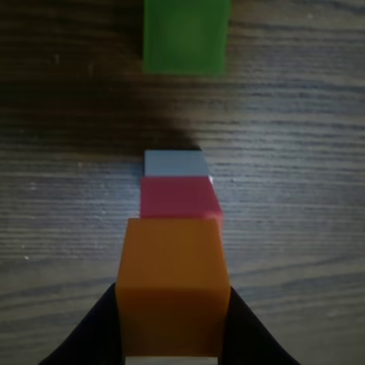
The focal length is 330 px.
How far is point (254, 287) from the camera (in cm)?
18.6
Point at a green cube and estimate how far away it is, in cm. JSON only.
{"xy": [187, 36], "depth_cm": 10.3}
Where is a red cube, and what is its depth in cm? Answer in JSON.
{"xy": [176, 198], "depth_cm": 11.1}
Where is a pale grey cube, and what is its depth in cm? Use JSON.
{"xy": [176, 163], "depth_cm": 13.5}
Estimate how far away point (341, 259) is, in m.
0.18
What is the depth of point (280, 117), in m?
0.14
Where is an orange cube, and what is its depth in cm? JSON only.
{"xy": [173, 279], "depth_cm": 8.1}
